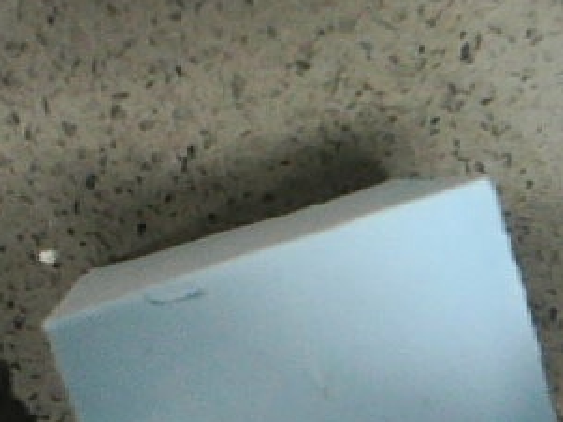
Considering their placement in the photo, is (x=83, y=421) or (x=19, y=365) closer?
(x=83, y=421)

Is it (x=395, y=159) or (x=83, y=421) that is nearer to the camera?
(x=83, y=421)

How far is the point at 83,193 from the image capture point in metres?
0.173

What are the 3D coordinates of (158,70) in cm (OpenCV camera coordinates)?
(-2.2, -2.6, 17.4)

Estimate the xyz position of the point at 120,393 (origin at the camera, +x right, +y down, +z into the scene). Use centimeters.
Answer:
(-2.0, 2.3, 11.6)

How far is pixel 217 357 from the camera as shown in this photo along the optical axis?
117 millimetres

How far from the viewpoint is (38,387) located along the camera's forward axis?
172mm

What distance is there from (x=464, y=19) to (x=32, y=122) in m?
0.084

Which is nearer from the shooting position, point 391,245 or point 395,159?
point 391,245

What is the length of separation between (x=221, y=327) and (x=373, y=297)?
0.065 ft

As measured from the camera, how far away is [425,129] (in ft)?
0.591

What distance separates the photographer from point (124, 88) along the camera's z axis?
17.3cm

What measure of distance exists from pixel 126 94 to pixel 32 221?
1.12 inches

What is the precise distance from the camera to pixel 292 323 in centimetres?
11.9

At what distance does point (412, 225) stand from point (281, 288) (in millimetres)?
19

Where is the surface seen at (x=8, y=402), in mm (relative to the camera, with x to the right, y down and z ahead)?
(-27, 19, 94)

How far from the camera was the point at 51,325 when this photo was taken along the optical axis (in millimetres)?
116

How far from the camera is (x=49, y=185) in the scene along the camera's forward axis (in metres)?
0.172

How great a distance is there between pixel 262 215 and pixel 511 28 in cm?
6.3

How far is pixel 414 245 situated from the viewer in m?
0.121
